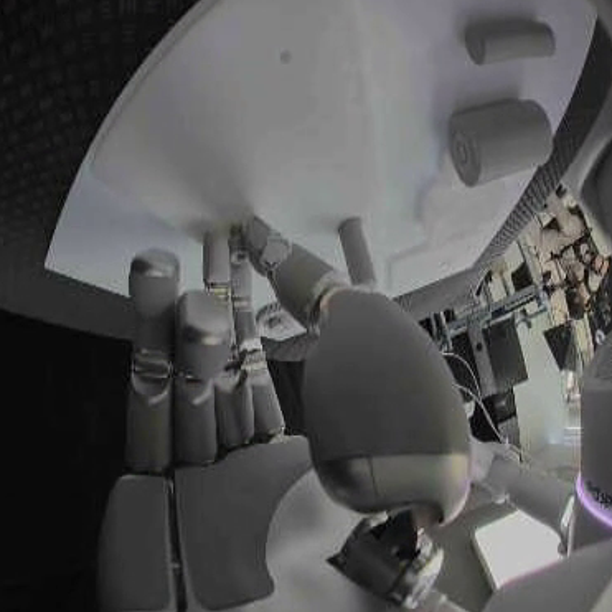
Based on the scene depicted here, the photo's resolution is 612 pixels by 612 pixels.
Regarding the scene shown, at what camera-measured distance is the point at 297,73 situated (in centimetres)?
6.0

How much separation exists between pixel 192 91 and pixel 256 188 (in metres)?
0.050

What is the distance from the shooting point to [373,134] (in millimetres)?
89

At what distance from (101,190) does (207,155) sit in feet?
0.205

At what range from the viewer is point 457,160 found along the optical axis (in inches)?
3.89

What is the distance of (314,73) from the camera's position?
61mm

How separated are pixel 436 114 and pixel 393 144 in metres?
0.026

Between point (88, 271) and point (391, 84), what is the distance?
212 mm

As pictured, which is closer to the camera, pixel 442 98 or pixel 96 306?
pixel 442 98

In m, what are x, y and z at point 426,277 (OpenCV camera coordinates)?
(0.181, -0.034, 0.307)

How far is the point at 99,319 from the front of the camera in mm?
187

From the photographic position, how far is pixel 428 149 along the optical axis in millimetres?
105

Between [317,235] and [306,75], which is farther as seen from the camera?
[317,235]

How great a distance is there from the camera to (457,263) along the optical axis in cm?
28.7

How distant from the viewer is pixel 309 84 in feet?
0.210

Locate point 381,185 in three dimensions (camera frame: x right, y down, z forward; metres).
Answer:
(0.047, -0.059, 0.125)

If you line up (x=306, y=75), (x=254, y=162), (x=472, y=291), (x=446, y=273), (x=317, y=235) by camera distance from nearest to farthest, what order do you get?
(x=306, y=75)
(x=254, y=162)
(x=317, y=235)
(x=446, y=273)
(x=472, y=291)

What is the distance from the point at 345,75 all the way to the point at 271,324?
22.9 centimetres

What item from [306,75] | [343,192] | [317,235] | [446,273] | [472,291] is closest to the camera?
[306,75]

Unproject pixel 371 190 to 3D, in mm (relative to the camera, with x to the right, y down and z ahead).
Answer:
(40, -55, 123)

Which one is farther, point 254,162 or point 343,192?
point 343,192

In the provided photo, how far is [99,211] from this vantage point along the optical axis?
0.085 metres

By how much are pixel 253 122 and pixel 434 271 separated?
0.300m
